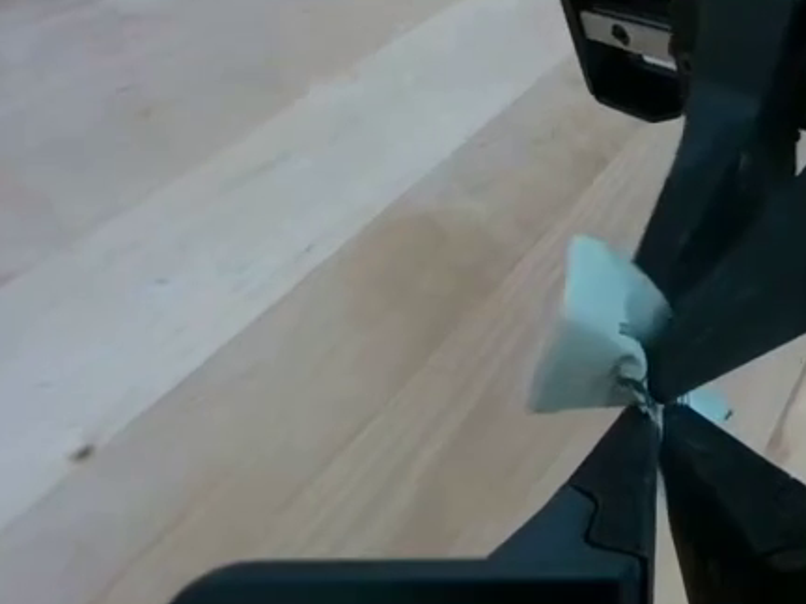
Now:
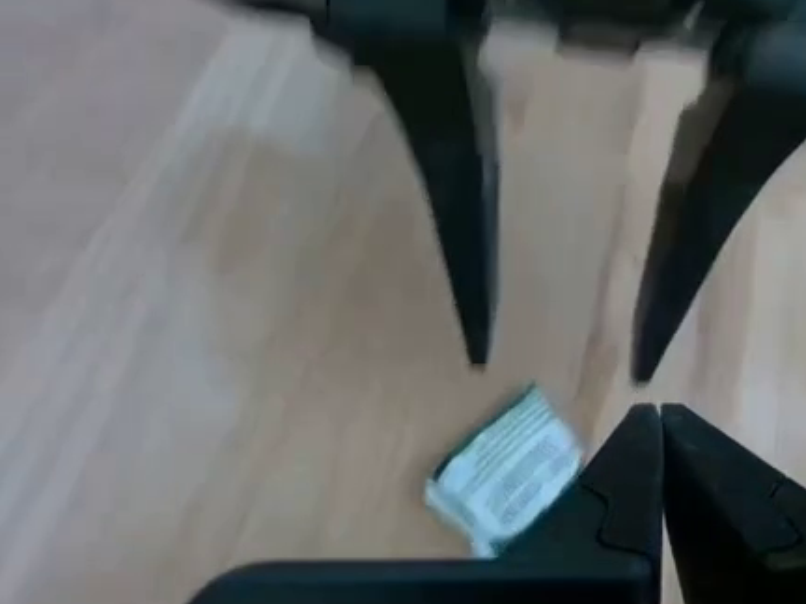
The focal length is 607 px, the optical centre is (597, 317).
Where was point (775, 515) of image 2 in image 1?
on the gripper
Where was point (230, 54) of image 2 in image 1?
[614, 169]
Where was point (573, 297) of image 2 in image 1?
[770, 401]
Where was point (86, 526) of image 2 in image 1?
[473, 432]
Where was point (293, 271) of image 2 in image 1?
hidden
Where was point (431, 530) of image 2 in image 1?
hidden
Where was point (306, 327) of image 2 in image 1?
hidden
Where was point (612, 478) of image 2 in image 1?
on the gripper
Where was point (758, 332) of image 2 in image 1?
out of view
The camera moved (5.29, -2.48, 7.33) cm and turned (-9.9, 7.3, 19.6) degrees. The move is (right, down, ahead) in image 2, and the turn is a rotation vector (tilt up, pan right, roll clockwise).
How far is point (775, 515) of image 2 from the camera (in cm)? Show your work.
Match in image 1: it moves with the camera, so can't triangulate
Depth ≈ 6.5 cm
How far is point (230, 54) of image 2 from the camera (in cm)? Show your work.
Match in image 1: (614, 169)
Lens distortion: small
Corrected for the turn = (614, 169) rotated by (9.9, -7.3, -19.6) degrees = (463, 68)
Disparity in x = 463 - 230 = 233 px
Pixels from centre = 463 - 597 = -134 px
Depth = (focal length · move right - pixels from centre · move ahead) / disparity = (607 · 5.29 - (-134) · 7.33) / 233 = (3211.03 - (-982.22)) / 233 = 4193.25 / 233 = 18.0 cm
